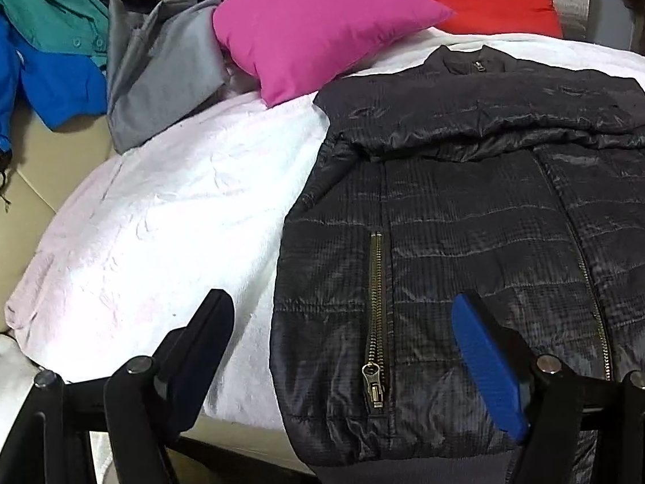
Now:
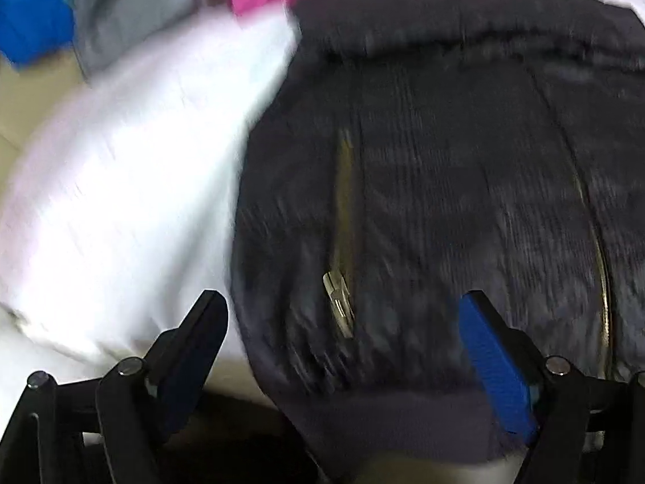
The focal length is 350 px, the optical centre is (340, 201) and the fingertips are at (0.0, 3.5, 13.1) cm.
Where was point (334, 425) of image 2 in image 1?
out of view
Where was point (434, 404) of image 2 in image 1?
[454, 466]
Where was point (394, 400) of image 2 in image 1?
[419, 464]
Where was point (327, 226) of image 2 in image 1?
[360, 313]
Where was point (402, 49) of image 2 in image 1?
[425, 144]
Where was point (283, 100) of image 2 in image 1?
[315, 190]
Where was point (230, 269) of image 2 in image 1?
[272, 351]
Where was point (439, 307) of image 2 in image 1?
[460, 384]
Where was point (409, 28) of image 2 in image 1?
[431, 127]
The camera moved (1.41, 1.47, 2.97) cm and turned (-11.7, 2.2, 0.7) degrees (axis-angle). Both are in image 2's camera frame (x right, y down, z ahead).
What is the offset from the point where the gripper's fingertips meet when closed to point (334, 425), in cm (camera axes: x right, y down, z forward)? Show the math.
In image 1: out of view, so can't triangulate
Depth ~ 18.2 cm
Right of the camera ~ -0.4 cm
Down from the camera ~ 13.6 cm
From the fingertips = (right, down, depth) - fingertips = (-0.4, 13.6, 18.2) - (0.0, 3.5, 13.1) = (-0.4, 10.1, 5.1) cm
Is that point where the fingertips would close? no
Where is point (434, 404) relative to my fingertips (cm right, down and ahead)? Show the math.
In image 1: (454, 466)
Lens distortion: too large to triangulate
Depth ~ 16.1 cm
Right of the camera ~ 5.1 cm
Down from the camera ~ 11.0 cm
From the fingertips = (right, down, depth) - fingertips = (5.1, 11.0, 16.1) - (0.0, 3.5, 13.1) = (5.1, 7.5, 3.0) cm
Is that point where the fingertips would close? no
